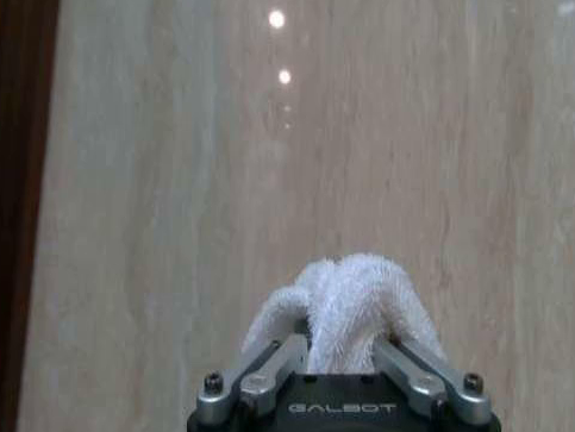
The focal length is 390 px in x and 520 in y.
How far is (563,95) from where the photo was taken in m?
0.268

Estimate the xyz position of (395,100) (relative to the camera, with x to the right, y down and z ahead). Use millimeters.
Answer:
(78, -63, 276)

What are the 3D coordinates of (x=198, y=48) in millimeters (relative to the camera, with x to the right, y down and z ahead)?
(-65, -92, 285)

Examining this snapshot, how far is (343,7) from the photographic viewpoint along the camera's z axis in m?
0.280

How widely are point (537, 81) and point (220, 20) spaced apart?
234 mm

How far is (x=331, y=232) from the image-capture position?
275 mm

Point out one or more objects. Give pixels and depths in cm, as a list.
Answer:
- towel [342, 305]: 17.5 cm

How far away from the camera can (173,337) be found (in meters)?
0.278

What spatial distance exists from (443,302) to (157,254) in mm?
205

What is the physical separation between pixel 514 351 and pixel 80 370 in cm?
30.6

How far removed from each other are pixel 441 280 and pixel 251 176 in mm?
146

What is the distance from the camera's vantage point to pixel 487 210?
0.882 ft

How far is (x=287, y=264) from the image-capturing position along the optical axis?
276 millimetres

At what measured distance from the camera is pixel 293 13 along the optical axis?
282mm

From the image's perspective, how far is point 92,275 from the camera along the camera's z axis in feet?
0.928
